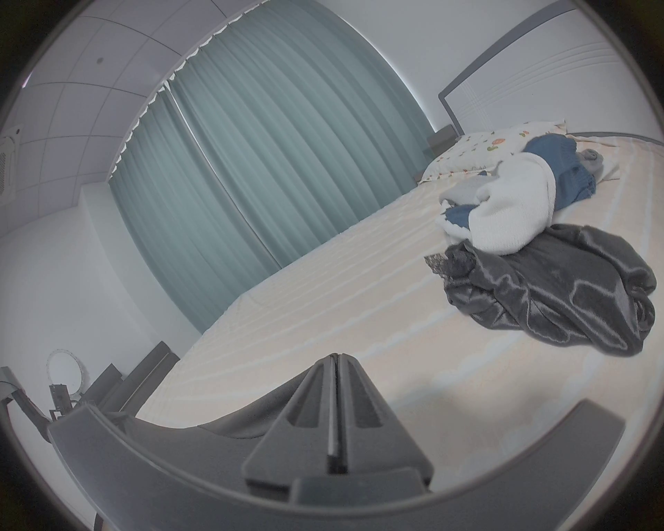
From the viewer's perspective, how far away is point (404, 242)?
42.6 cm

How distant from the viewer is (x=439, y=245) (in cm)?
31.9

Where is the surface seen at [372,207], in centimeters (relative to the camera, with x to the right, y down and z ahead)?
(32.7, -46.5, 138.3)

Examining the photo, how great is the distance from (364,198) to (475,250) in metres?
1.315

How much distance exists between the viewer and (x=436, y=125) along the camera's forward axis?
104.0 centimetres

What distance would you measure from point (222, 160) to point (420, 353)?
1.803m

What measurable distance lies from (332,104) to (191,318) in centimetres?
273.7

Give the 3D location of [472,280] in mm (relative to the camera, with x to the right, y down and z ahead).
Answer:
(147, 15, 157)

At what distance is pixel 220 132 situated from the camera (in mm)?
1165

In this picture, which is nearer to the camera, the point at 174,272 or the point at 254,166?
the point at 254,166

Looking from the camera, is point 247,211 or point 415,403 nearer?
point 415,403

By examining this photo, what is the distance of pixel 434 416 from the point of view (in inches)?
4.21

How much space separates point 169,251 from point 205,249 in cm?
52.2

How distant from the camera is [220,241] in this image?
1.523m

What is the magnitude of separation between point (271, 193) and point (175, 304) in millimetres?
1911

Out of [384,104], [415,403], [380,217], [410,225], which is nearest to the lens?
[415,403]

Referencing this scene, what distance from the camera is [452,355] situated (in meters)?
0.144

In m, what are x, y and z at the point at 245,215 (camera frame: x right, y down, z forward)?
(-0.746, -0.434, 1.435)

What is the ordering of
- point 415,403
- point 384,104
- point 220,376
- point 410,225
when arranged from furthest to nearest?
point 384,104 > point 410,225 > point 220,376 > point 415,403

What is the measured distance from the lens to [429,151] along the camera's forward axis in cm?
120.4

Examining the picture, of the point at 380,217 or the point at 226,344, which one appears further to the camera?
the point at 380,217

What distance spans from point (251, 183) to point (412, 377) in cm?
161.4

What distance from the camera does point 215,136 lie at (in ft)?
3.848
